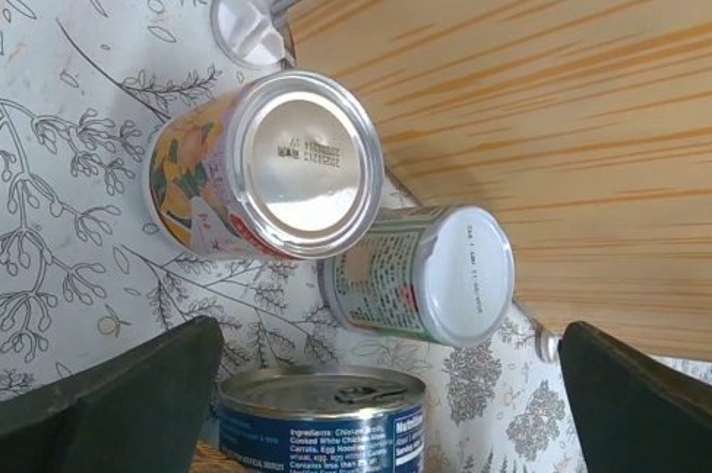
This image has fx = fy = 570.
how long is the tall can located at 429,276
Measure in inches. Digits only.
3.7
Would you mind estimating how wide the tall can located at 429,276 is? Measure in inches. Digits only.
2.3
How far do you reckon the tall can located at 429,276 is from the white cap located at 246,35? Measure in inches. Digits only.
5.1
